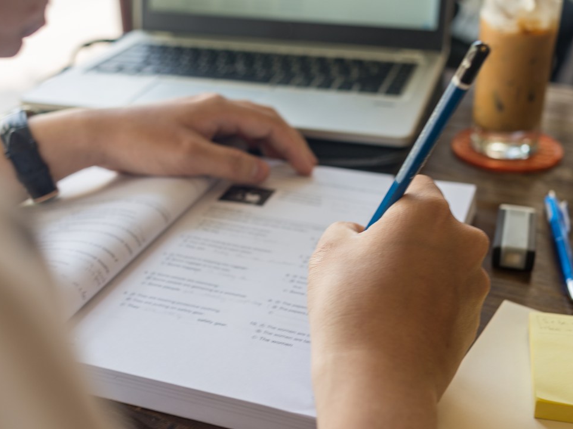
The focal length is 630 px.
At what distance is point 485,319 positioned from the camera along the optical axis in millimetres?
495

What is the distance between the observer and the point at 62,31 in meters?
2.88

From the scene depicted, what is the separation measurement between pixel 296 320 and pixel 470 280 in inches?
5.1

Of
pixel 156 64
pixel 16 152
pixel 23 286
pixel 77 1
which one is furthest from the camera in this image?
pixel 77 1

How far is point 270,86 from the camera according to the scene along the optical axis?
891mm

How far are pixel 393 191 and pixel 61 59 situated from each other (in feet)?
8.06

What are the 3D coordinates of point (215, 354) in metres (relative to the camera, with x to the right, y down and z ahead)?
(-0.05, 0.10, 0.44)

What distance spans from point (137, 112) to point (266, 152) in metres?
0.15

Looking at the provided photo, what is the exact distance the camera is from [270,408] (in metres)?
0.40

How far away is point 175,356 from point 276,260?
0.46 ft

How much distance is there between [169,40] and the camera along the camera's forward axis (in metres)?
1.05

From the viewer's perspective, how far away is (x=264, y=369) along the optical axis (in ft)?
1.39

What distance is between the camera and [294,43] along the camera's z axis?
3.32ft

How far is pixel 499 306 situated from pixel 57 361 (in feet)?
1.27

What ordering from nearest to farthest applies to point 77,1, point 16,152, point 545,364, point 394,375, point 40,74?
point 394,375 < point 545,364 < point 16,152 < point 40,74 < point 77,1

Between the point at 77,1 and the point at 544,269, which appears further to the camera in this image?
the point at 77,1

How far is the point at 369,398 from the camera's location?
35 centimetres

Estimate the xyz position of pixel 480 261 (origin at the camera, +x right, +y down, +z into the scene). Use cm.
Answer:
(14, 3, 44)

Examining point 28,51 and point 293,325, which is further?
point 28,51

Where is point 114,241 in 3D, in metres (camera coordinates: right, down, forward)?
(-0.15, 0.02, 0.55)

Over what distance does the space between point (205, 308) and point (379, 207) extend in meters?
0.16

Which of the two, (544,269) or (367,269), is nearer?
(367,269)

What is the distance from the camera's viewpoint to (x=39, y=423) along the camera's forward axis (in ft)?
0.69
